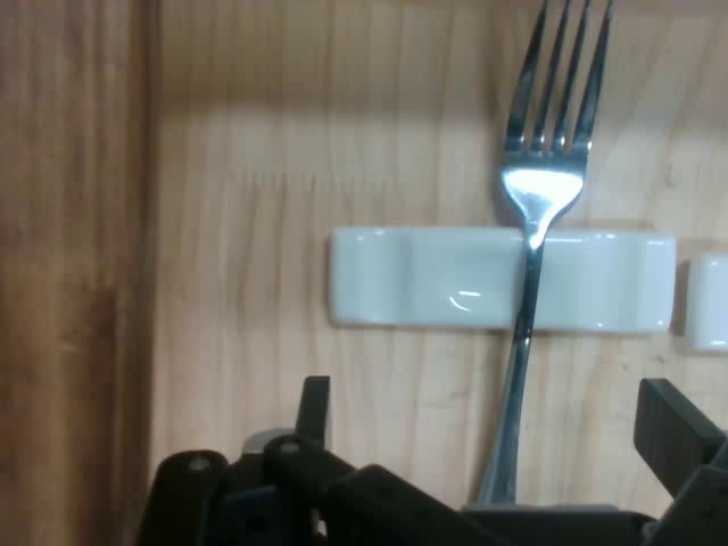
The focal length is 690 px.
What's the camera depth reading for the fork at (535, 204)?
around 0.232 meters
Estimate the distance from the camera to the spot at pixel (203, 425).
around 0.260 meters
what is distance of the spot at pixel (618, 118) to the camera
around 0.236 meters
